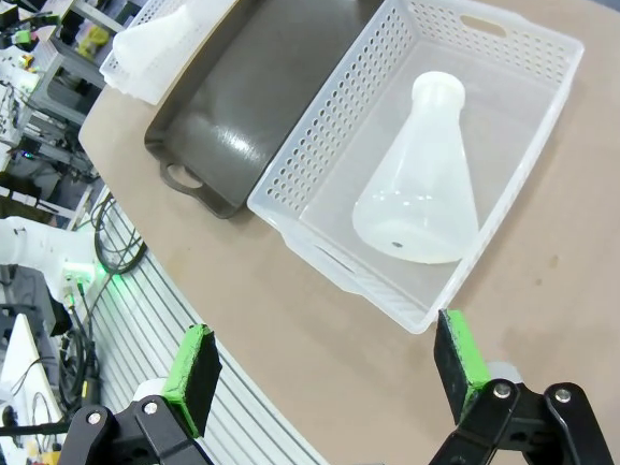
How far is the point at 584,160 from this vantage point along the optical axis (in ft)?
0.981

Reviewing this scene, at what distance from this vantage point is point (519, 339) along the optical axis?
297mm

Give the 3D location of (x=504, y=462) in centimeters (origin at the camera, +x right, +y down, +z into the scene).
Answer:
(17.1, 20.4, 27.2)

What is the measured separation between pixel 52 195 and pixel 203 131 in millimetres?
3185

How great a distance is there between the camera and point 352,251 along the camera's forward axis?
0.396m

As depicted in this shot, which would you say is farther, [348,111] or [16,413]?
[16,413]

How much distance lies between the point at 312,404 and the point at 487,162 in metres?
0.302

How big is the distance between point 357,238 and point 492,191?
0.144 meters

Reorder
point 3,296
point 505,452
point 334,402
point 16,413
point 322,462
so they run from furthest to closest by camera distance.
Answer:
point 3,296, point 16,413, point 322,462, point 334,402, point 505,452

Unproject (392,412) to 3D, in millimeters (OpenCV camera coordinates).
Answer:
(78, 171, 338)

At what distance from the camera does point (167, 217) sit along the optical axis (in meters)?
0.565

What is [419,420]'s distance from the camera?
1.061 ft

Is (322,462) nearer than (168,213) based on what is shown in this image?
Yes

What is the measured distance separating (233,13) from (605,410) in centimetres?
73.5

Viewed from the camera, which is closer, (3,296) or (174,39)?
(174,39)

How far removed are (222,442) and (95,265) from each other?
21.14 inches

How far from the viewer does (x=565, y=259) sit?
292mm

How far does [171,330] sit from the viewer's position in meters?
0.702

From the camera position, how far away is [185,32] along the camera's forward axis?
1.992 feet

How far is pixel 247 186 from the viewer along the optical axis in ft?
1.617

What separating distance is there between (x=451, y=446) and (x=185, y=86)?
25.53 inches

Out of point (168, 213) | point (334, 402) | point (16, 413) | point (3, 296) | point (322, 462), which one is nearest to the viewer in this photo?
point (334, 402)

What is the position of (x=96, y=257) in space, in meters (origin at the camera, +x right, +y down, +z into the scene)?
(-0.530, 0.059, 0.867)
